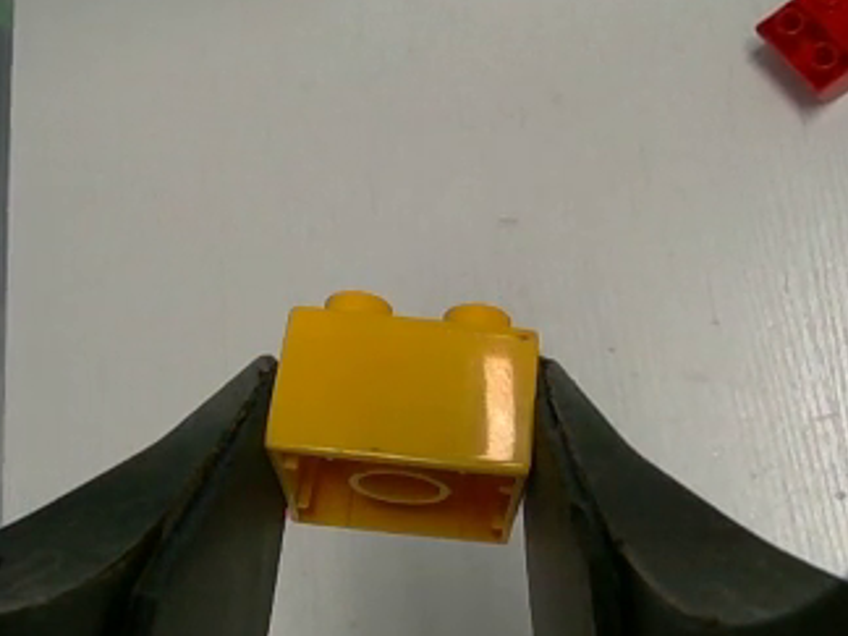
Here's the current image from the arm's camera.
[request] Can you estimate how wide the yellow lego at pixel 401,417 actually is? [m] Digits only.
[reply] 0.031
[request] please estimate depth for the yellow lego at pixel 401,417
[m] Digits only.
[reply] 0.123
